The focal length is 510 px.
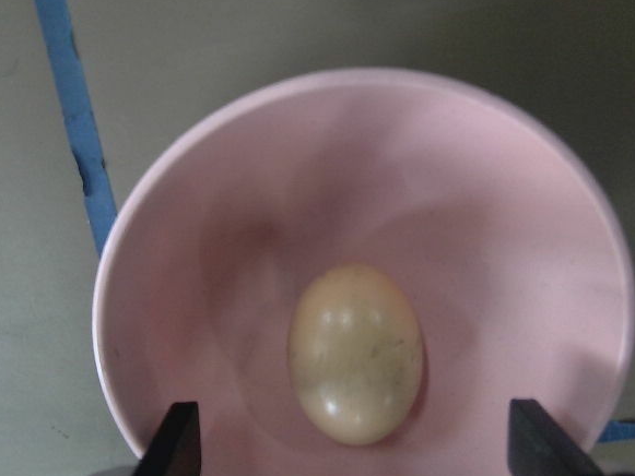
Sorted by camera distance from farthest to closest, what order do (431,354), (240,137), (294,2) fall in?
(431,354), (294,2), (240,137)

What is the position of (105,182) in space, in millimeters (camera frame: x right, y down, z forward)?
(-72, -19, 171)

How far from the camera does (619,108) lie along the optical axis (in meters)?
0.164

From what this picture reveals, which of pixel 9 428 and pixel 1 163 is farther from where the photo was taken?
pixel 9 428

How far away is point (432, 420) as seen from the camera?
170 mm

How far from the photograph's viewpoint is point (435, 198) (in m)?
0.158

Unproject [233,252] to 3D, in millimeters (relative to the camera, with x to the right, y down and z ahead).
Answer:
(-27, 5, 163)

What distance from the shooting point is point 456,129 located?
123 millimetres

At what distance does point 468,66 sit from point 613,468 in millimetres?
168

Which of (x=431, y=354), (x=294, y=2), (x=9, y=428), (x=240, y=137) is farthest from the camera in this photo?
(x=9, y=428)

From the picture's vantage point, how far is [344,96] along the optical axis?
0.379 ft

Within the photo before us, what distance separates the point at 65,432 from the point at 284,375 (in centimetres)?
9.5

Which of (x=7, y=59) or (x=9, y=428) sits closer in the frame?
(x=7, y=59)

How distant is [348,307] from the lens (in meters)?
0.153

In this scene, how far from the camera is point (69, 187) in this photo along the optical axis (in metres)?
0.171

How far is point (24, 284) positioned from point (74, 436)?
65 mm

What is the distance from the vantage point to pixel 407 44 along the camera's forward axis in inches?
6.23

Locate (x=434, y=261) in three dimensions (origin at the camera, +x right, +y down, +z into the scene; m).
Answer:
(0.039, 0.008, 0.171)

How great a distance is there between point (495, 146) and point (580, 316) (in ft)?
0.173

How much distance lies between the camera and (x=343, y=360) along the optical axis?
151mm

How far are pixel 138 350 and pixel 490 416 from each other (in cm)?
10.8

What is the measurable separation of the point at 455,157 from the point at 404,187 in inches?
1.01

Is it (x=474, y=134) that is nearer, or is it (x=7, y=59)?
(x=474, y=134)
